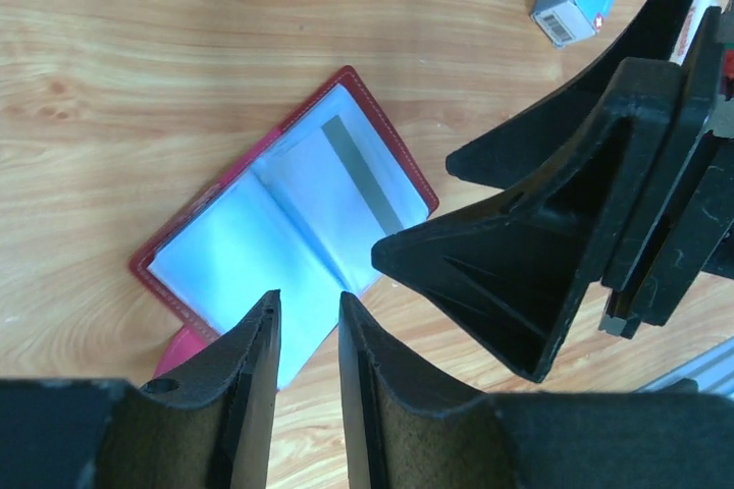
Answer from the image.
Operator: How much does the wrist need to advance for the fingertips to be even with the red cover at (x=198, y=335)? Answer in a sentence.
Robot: The fingertips would come level with the red cover at (x=198, y=335) after a forward move of 2.2 centimetres.
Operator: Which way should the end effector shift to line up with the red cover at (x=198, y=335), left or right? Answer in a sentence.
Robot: The side of the gripper that the red cover at (x=198, y=335) is on is the left.
